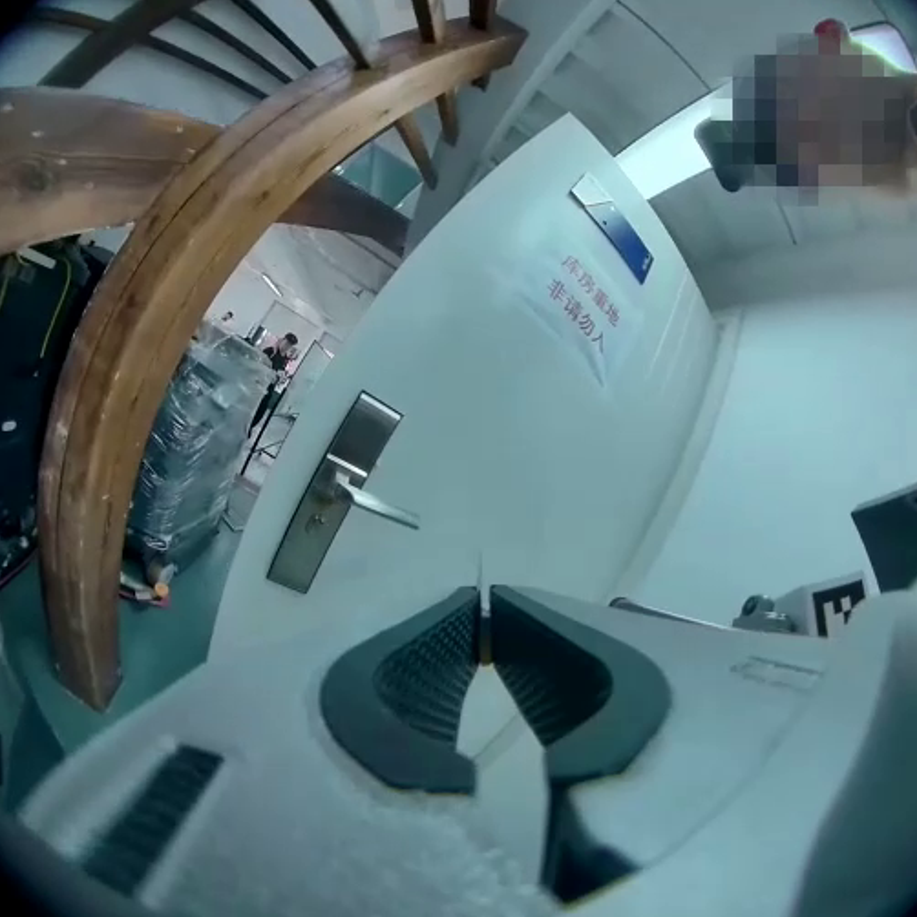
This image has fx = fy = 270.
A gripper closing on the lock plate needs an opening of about 7 centimeters.
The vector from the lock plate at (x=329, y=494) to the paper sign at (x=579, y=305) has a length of 57 centimeters.
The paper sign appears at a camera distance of 49 centimeters.
